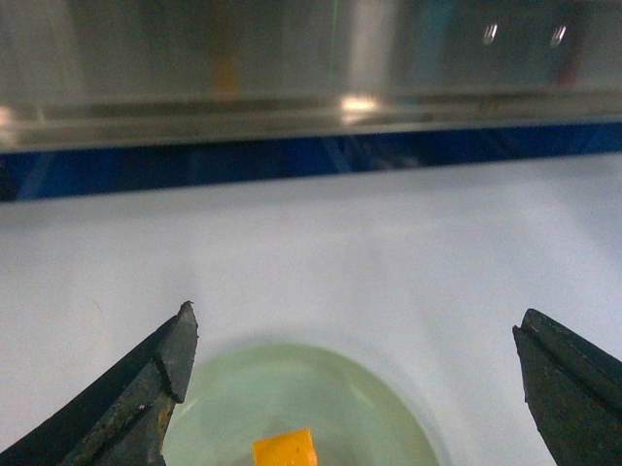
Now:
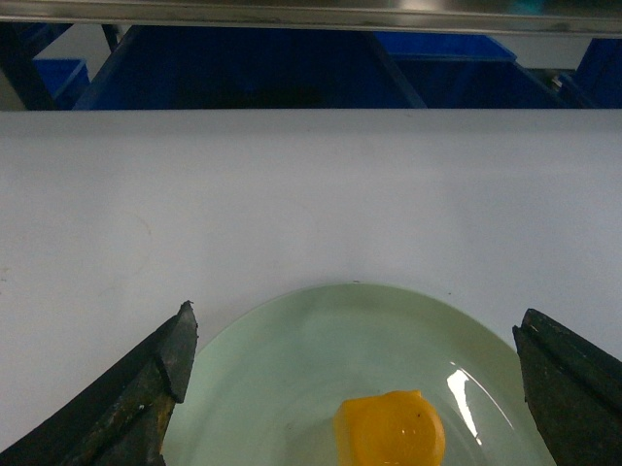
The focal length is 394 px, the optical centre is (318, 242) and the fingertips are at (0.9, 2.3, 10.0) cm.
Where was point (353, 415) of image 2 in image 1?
[259, 453]
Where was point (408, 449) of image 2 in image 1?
out of view
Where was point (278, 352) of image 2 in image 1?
[209, 405]
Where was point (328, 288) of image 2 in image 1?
[248, 351]
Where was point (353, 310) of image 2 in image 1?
[268, 366]
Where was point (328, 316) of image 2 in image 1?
[249, 372]
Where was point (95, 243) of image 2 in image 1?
[54, 325]
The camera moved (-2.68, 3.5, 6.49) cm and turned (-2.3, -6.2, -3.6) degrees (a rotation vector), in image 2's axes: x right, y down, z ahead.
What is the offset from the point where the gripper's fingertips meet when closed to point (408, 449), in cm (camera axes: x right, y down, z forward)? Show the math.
In image 1: out of view, so can't triangulate
Depth by eye ~ 12.1 cm
Right of the camera = (x - centre x) * depth / focal length = (408 - 318) * 12.1 / 394 = 2.8 cm
Down from the camera = (y - centre y) * depth / focal length = (449 - 242) * 12.1 / 394 = 6.4 cm
Offset = (right, down, depth) - fingertips = (2.8, 6.4, 12.1) - (0.9, 2.3, 10.0) = (1.9, 4.1, 2.1) cm
Would the fingertips close on that exact spot? no
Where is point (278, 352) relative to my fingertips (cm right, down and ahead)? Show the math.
In image 1: (209, 405)
Lens distortion: small
With the camera's turn undone = (209, 405) rotated by (2.3, 6.2, 3.6) degrees = (246, 378)
Disparity in x = 246 - 278 = -32 px
Pixels from centre = 246 - 318 = -72 px
Depth = (focal length * move right - pixels from centre * move ahead) / disparity = (394 * (-2.68) - (-72) * 6.49) / (-32) = (-1055.92 - (-467.28)) / (-32) = -588.64 / (-32) = 18.4 cm
Right of the camera = (x - centre x) * depth / focal length = (278 - 318) * 18.4 / 394 = -1.9 cm
Down from the camera = (y - centre y) * depth / focal length = (352 - 242) * 18.4 / 394 = 5.1 cm
Offset = (right, down, depth) - fingertips = (-1.9, 5.1, 18.4) - (0.9, 2.3, 10.0) = (-2.8, 2.8, 8.4) cm
Would the fingertips close on that exact spot? no
